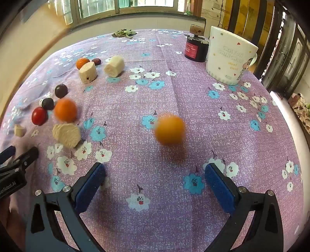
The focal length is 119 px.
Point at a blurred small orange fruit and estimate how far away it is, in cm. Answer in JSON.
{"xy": [170, 129], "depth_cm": 10.6}
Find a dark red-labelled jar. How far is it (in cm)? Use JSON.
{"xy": [195, 48], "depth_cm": 21.5}
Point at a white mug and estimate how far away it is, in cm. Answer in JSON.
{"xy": [228, 56], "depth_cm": 14.6}
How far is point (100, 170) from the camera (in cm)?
9.7
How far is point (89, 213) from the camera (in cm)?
8.2
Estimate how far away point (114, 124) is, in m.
0.140
